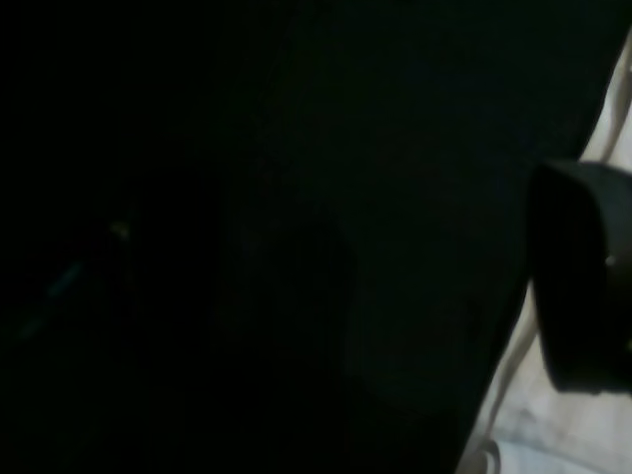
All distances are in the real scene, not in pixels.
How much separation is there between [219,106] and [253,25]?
0.109ft

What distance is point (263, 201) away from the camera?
0.203 meters

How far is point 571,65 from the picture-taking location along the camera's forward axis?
0.197 m

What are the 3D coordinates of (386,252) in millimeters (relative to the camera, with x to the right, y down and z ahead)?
(27, 6, 199)

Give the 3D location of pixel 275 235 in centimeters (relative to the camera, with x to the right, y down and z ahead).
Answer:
(-1.4, -0.1, 20.2)

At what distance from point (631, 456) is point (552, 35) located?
162 millimetres

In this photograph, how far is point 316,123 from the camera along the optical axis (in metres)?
0.203

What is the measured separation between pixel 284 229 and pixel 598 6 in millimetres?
149

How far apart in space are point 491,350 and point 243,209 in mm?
105

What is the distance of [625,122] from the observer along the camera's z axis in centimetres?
19.4

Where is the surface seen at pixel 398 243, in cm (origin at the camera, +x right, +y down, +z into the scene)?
(3.1, 0.3, 19.9)

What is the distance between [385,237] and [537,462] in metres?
0.098

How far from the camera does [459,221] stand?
19.8 cm

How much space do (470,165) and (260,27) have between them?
95mm

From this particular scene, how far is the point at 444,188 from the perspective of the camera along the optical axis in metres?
0.199

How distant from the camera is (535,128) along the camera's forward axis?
0.647ft

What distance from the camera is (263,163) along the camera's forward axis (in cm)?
20.4

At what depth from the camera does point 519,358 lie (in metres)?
0.193
